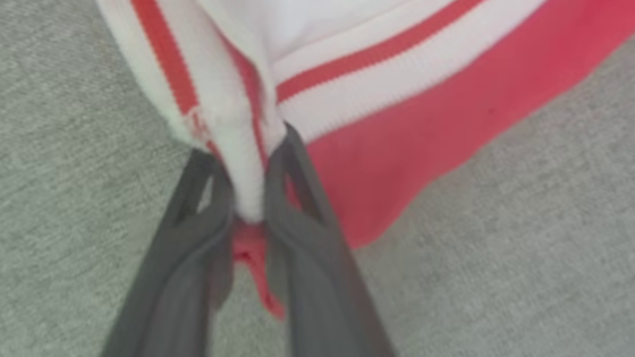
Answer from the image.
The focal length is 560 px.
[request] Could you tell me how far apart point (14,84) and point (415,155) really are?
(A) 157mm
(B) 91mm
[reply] B
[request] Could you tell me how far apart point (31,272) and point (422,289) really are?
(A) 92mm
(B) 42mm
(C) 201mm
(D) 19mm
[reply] A
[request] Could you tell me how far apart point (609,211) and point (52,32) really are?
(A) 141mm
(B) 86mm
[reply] A
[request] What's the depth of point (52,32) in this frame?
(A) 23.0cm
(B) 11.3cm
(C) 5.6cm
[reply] B
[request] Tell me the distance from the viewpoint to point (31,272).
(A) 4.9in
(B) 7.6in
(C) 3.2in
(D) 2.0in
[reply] A
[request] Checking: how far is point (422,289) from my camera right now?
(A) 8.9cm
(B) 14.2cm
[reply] B
